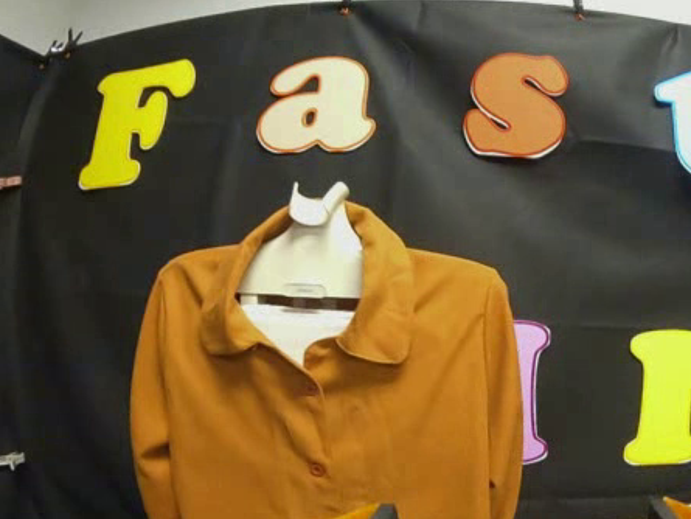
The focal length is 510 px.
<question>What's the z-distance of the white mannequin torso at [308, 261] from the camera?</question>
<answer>530 millimetres</answer>
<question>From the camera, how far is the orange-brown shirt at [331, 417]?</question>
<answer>484 millimetres</answer>
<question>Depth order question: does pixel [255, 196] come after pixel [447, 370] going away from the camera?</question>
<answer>yes</answer>
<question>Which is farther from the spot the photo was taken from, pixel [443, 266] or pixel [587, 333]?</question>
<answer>pixel [587, 333]</answer>
